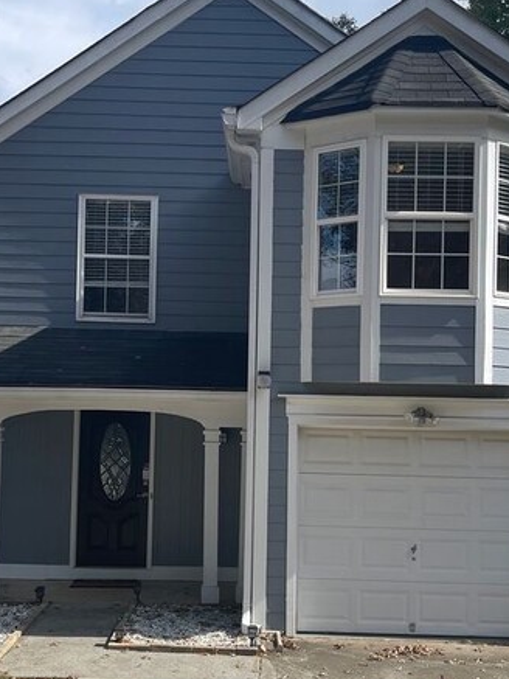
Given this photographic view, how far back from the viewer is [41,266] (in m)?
13.1

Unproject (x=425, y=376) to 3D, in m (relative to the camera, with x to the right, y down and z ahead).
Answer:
(1.69, 0.37, 10.20)

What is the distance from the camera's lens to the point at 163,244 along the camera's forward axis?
13.2 m

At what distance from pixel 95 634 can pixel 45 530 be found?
295 centimetres

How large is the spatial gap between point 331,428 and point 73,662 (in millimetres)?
3444

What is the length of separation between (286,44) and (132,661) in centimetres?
809

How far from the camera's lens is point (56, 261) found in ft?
42.9

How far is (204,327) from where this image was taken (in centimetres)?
1320

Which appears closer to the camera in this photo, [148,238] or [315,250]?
[315,250]

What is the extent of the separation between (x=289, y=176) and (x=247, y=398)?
2369 mm

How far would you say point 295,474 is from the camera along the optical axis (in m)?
10.6

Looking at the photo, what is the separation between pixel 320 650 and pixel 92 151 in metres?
6.89

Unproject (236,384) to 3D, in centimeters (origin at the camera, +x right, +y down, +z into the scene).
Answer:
(-20, 51, 1165)

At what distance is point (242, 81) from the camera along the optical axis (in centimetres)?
1355

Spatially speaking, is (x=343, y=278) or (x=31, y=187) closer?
(x=343, y=278)

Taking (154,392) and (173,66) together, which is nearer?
(154,392)

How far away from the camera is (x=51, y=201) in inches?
517

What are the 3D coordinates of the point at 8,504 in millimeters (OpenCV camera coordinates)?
(-3162, 2114, 13123)

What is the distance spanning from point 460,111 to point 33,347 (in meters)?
5.73

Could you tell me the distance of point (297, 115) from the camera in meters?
10.6

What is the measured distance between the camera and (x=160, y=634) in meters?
10.3
